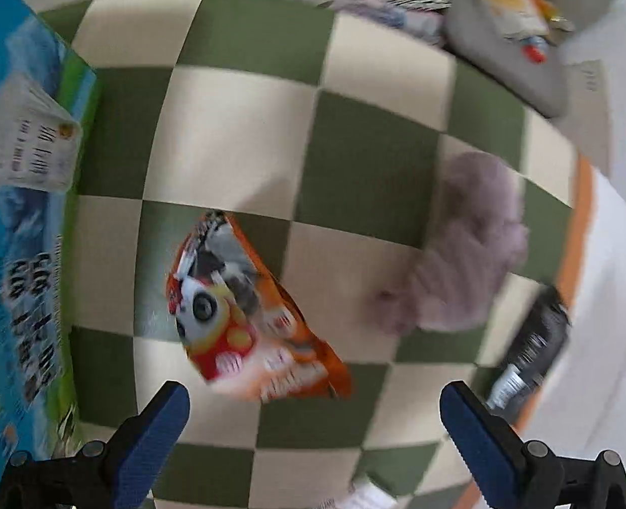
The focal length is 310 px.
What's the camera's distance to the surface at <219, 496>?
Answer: 170 millimeters
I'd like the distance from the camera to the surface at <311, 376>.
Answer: 116 millimeters
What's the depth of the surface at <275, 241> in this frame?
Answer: 154 millimeters
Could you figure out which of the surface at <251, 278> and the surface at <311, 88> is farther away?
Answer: The surface at <311, 88>
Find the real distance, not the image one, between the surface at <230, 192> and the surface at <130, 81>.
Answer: 86 millimeters
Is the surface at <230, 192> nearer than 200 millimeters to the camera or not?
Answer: Yes
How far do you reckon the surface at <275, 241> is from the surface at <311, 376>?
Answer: 69 millimeters
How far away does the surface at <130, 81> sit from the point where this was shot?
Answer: 123 millimeters
